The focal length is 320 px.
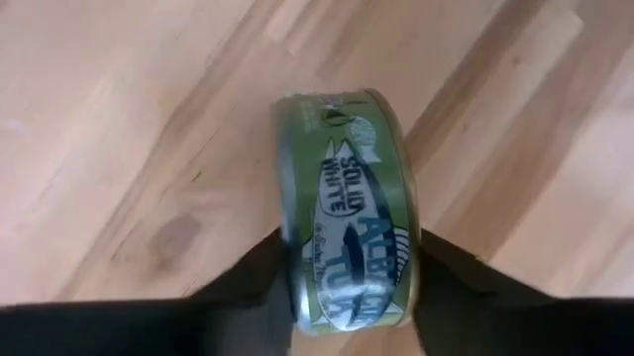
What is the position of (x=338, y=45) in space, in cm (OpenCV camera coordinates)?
(0.7, -6.6, 15.8)

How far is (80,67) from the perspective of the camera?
0.143m

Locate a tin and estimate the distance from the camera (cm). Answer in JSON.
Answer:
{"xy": [347, 250], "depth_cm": 7.9}

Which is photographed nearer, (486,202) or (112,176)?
(112,176)

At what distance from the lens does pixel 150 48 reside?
0.146m

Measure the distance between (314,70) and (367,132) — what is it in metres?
0.084

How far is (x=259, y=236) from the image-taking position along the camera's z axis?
0.165m

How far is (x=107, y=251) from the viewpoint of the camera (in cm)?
15.5

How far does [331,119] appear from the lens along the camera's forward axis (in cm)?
8.8

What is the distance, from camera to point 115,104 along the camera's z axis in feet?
0.481

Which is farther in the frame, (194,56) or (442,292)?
(194,56)

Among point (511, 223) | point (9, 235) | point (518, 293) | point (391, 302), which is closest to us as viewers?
point (518, 293)

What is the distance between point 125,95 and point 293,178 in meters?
0.114

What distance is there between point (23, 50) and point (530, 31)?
246 millimetres

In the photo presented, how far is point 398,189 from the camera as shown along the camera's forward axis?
0.269 ft

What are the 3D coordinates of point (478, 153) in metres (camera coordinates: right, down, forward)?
(0.086, -0.014, 0.177)

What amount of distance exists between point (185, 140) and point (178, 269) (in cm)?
6.5

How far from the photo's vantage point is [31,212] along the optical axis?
0.483ft
